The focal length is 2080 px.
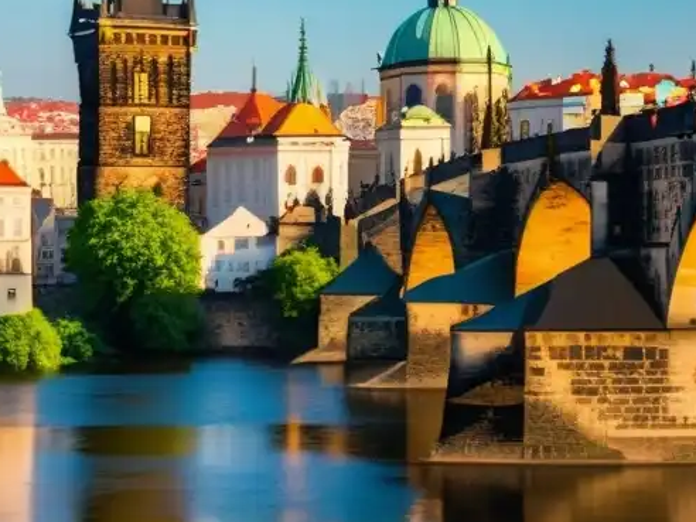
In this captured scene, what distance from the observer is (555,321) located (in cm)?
5136

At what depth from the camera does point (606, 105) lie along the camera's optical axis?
56.6m

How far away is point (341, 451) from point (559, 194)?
35.8 feet

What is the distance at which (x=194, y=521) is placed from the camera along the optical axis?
4548 centimetres

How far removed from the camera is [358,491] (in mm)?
49879

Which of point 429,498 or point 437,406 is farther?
point 437,406

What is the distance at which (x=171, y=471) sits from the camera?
5471cm

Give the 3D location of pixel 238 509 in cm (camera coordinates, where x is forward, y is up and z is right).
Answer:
(4733, -560, -246)

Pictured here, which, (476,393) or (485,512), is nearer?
(485,512)

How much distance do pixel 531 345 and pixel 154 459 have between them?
12.5 metres

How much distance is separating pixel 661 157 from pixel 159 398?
31.8 m

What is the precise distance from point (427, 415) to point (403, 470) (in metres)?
16.8

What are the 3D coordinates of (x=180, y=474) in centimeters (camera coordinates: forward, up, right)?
(5406, -548, -429)

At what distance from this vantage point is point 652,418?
168 feet

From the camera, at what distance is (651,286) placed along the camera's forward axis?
52.2m

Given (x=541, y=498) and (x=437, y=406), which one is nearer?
(x=541, y=498)

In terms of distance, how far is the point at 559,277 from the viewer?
53.5 meters

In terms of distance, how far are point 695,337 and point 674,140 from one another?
4968 millimetres

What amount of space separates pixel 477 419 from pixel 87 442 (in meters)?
13.7

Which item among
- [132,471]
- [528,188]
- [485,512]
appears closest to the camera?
[485,512]

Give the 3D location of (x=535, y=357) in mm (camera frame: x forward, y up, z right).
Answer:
(50894, -2361, 4590)

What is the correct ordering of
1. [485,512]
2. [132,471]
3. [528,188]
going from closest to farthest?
[485,512], [132,471], [528,188]

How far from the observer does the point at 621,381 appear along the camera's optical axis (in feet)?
169
